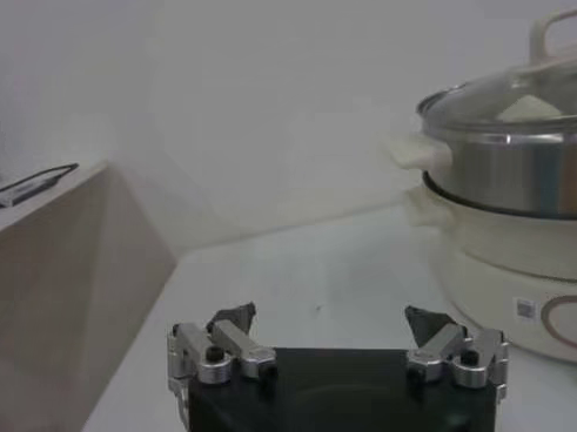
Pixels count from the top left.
[INFO] distance from camera to the covered steamer near <550, 170>: 25.3 centimetres.
[INFO] distance from camera to the spot at pixel <567, 269>: 27.8 centimetres.
[INFO] distance from camera to the spot at pixel <329, 34>: 60.0 centimetres.
[INFO] distance from camera to the spot at pixel <148, 274>: 79.0 centimetres.
[INFO] distance from camera to the spot at pixel <321, 298>: 50.1 centimetres.
[INFO] distance from camera to the spot at pixel <417, 73>: 61.5 centimetres.
[INFO] the covered steamer near <550, 170>–the spot at pixel <293, 241> distance: 46.1 centimetres.
[INFO] farther from camera (the spot at pixel <334, 314> vs the spot at pixel <293, 241>): The spot at pixel <293, 241>.
